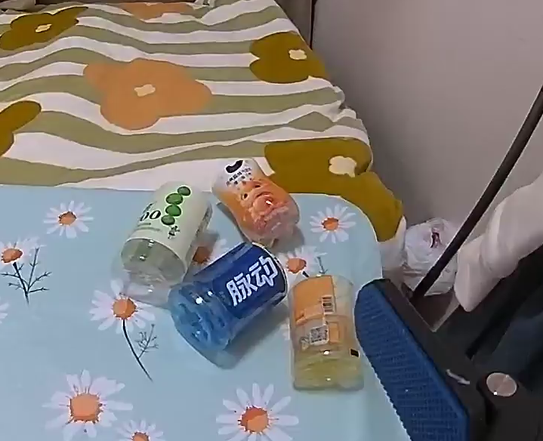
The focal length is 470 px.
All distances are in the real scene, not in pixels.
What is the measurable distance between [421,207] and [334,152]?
0.38 metres

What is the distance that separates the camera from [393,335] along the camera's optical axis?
10.1cm

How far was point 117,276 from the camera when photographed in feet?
1.42

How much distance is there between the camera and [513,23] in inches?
26.36

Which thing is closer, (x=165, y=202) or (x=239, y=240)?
(x=165, y=202)

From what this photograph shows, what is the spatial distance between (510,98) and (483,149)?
0.12m

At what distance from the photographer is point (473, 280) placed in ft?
1.07

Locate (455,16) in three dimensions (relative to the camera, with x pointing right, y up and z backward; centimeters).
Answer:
(39.3, 38.2, -82.3)

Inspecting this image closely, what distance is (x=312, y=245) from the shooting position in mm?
505

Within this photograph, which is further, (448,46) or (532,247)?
(448,46)

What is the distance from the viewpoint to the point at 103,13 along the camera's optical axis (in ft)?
4.00

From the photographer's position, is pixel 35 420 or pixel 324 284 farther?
pixel 324 284

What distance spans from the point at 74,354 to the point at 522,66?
2.498ft

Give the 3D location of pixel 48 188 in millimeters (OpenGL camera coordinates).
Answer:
(-257, 33, -494)

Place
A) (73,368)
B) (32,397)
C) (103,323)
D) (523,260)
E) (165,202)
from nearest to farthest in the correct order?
(523,260) → (32,397) → (73,368) → (103,323) → (165,202)

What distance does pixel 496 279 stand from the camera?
1.004ft

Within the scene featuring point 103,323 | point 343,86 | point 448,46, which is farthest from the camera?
point 343,86

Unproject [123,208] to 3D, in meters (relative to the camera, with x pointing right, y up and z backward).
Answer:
(-0.162, 0.012, -0.494)

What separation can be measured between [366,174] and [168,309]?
0.43 metres

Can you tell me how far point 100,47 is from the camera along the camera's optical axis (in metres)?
1.06

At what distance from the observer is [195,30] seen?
1.26 metres

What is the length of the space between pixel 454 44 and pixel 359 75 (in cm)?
45.0

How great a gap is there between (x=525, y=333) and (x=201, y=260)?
0.31 meters
